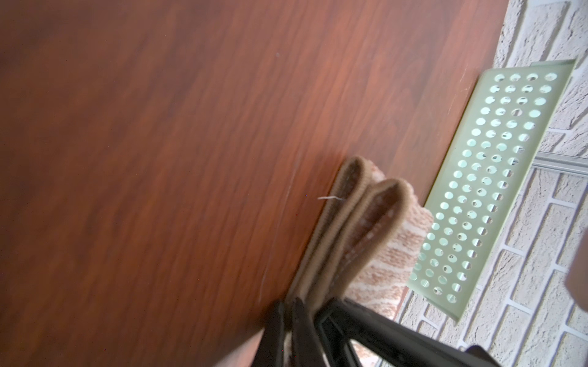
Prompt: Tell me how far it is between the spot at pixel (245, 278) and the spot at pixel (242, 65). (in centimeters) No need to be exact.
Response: 6

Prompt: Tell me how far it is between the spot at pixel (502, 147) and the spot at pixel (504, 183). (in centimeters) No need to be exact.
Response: 4

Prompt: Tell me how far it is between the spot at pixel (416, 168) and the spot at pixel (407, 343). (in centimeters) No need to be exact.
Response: 16

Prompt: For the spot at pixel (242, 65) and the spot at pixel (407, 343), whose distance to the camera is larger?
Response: spot at pixel (407, 343)

